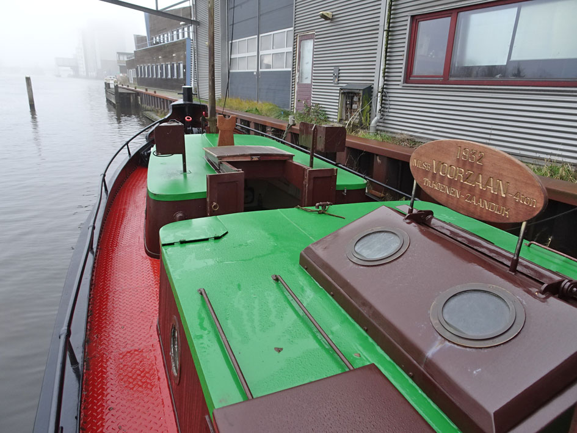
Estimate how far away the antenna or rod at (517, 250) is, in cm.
147.3
